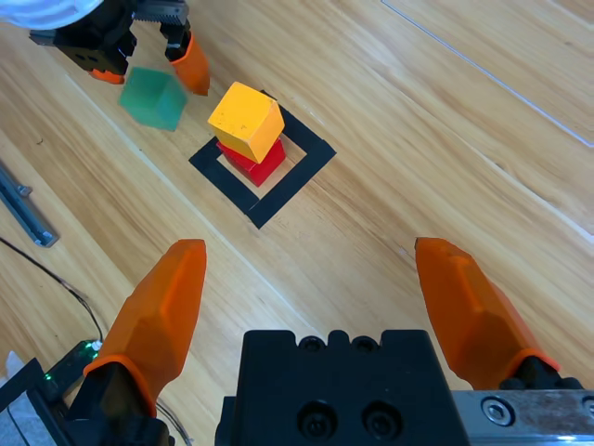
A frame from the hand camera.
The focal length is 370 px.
Does the point at (x=284, y=376) appear closer to the camera than the point at (x=147, y=123) in this picture? True or false? True
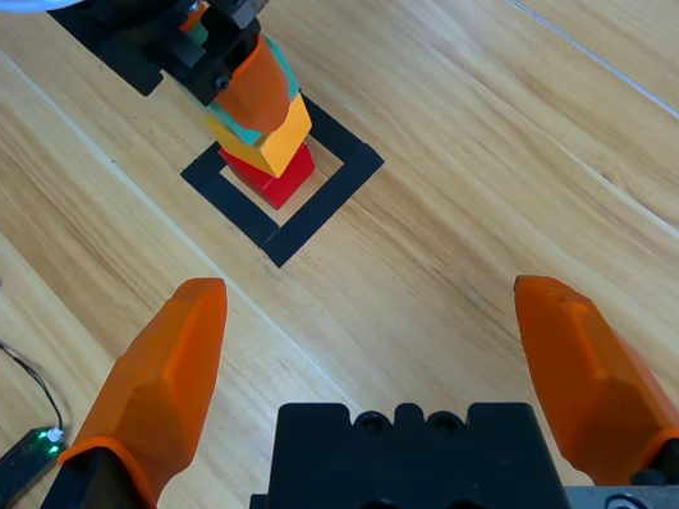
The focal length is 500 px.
Does the point at (x=650, y=322) appear closer to the camera than the point at (x=321, y=79) in this picture? True or false? True
